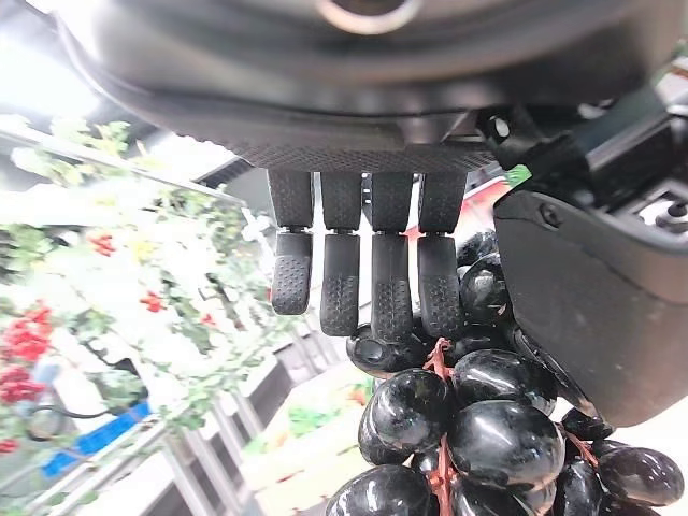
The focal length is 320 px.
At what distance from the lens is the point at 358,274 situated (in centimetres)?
14.1

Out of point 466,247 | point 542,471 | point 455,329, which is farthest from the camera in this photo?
point 466,247

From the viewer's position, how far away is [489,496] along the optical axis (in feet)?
0.275

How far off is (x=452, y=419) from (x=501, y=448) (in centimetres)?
1.4

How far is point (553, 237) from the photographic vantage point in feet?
0.211

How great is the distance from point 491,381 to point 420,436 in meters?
0.026

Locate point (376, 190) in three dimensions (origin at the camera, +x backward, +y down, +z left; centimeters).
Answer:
(-12.8, -3.1, -0.7)

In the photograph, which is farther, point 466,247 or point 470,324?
point 466,247

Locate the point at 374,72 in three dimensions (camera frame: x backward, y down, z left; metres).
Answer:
(-0.048, -0.029, -0.002)

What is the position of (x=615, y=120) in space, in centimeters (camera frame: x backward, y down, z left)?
(-5.3, -2.4, -4.2)

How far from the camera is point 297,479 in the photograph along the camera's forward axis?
2.246ft

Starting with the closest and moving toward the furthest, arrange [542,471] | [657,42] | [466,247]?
1. [657,42]
2. [542,471]
3. [466,247]

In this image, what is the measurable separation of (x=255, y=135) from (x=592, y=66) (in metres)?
0.056

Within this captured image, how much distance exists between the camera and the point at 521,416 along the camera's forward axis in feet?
0.271

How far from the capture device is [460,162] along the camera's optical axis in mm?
81

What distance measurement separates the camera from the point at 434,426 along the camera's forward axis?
3.39 inches

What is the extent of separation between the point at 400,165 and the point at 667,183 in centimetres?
5.1

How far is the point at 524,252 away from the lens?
7.4 centimetres

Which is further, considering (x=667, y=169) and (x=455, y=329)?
(x=455, y=329)

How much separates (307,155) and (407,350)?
0.079m

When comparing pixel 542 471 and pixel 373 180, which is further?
pixel 373 180

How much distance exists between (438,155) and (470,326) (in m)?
0.063

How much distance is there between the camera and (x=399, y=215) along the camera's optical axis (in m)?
0.133
